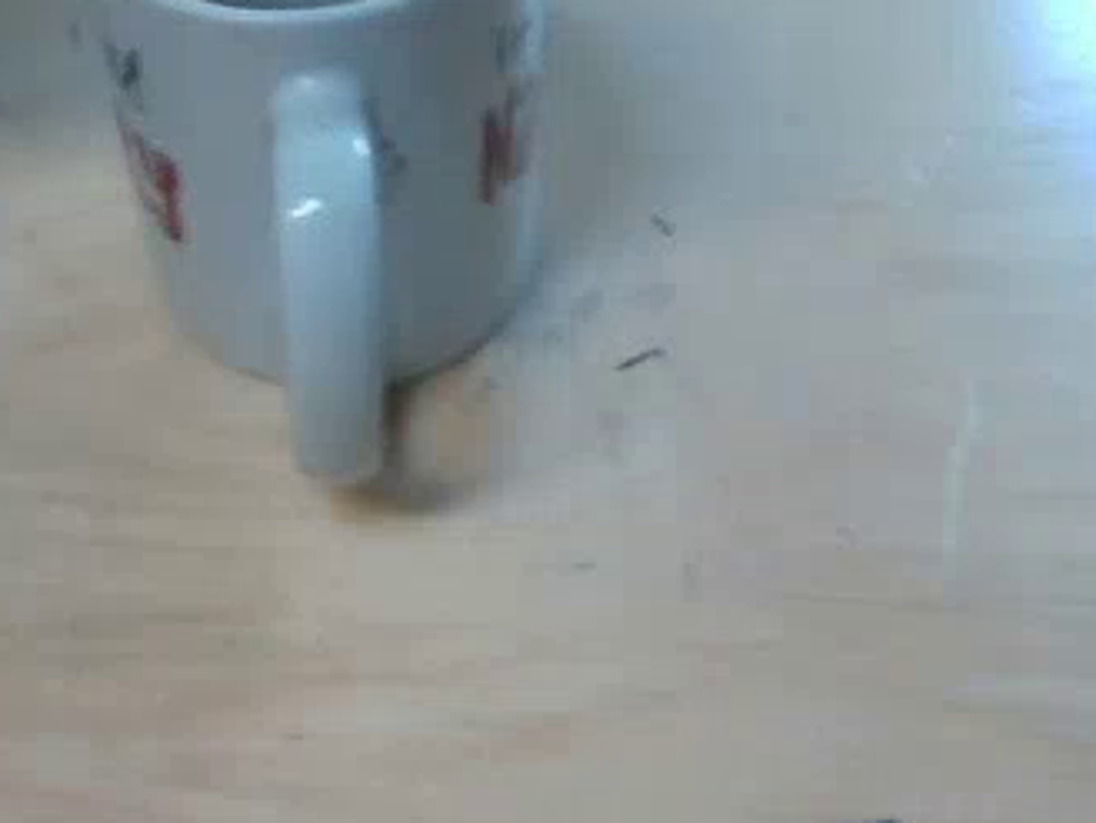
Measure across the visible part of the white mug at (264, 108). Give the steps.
True size ≈ 7.8 cm
Edges: (114, 108), (538, 108)
Apparent size = 538 - 114 = 424 px
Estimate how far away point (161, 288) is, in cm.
41.7
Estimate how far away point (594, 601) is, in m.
0.378
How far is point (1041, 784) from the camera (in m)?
0.349
